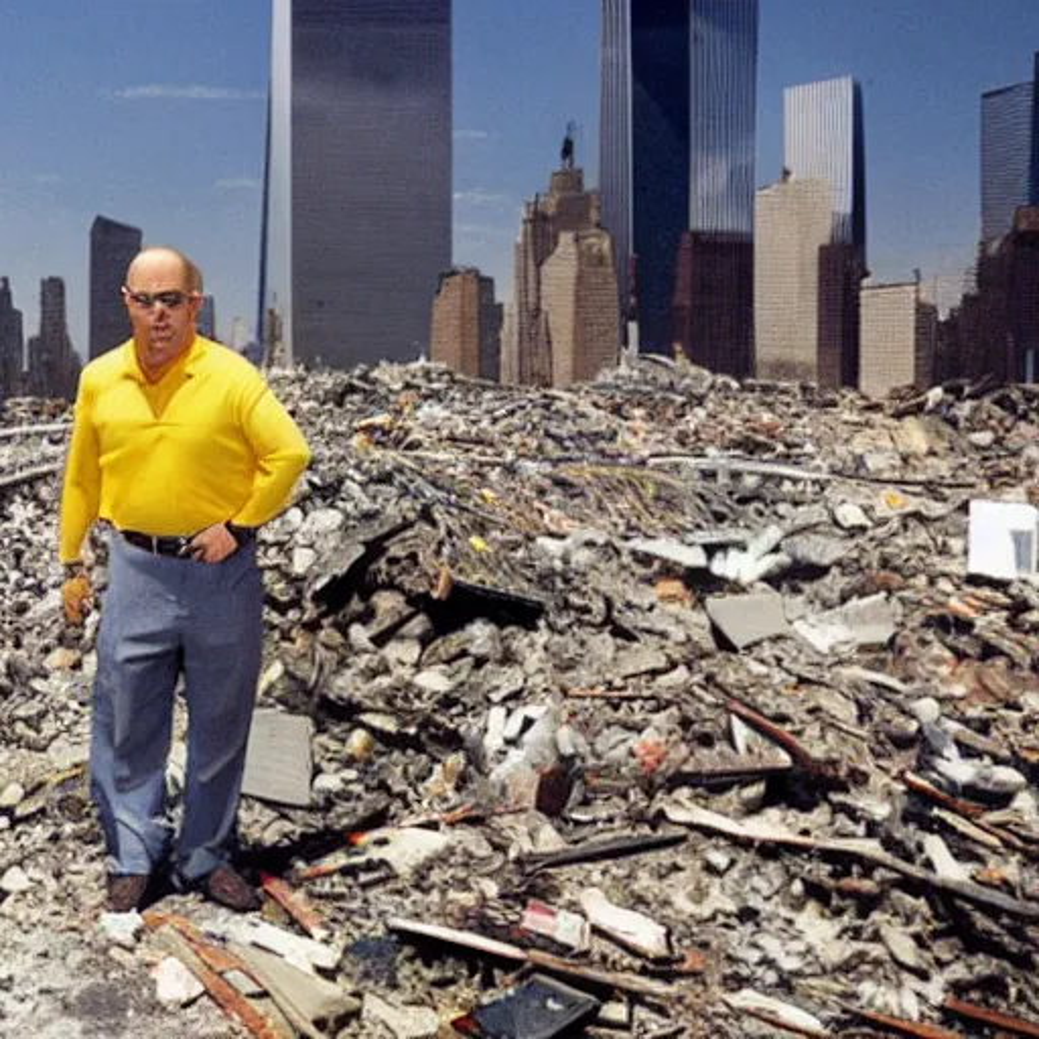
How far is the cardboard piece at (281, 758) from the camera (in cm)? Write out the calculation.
Opposite edges: (275, 709), (275, 804)
True span: about 33.8 cm
Span in the image = 804 - 709 = 95 px
Focal length: about 1290 px
Depth = focal length * true span / span in the image = 1290 * 33.8 / 95 = 459.0 cm
